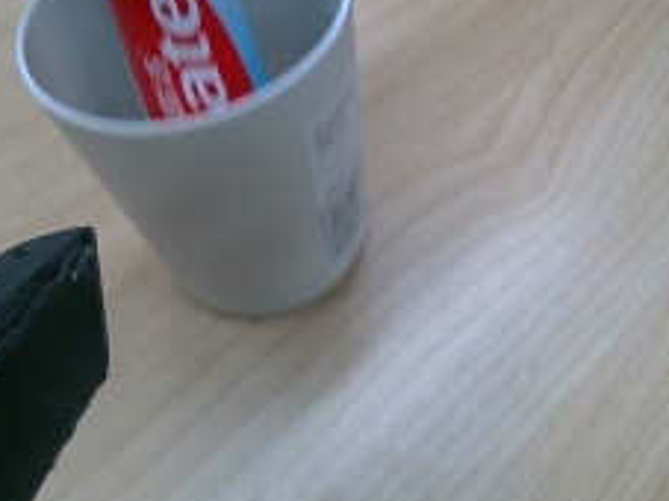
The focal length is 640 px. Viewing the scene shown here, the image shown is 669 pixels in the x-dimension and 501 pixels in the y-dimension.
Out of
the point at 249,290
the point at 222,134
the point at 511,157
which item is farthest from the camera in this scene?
the point at 511,157

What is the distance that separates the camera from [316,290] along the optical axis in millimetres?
203

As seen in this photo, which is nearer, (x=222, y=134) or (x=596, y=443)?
(x=222, y=134)

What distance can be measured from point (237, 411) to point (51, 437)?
117 millimetres

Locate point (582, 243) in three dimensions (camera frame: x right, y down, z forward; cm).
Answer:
(8.1, -0.3, 21.0)

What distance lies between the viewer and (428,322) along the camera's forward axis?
0.660 ft

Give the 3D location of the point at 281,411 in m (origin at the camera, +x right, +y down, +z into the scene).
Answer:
(-0.016, 0.047, 0.192)

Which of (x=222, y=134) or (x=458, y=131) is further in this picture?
(x=458, y=131)

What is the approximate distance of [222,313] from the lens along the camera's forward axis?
210 millimetres

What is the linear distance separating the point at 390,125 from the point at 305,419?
0.380 feet

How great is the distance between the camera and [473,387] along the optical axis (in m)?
0.190

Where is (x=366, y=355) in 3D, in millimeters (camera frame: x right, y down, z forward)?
(10, 32, 198)

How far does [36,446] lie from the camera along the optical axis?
0.247ft

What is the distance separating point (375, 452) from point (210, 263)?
70 millimetres

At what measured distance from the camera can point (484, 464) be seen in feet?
0.585

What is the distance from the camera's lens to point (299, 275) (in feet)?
0.624

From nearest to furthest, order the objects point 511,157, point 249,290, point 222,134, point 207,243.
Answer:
point 222,134 → point 207,243 → point 249,290 → point 511,157

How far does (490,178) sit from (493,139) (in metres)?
0.018

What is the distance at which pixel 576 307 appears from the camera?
0.199 metres

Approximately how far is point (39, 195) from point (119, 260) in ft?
0.161

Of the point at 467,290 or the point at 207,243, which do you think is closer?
the point at 207,243

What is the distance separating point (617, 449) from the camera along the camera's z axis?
177mm

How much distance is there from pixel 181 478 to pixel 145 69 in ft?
0.376
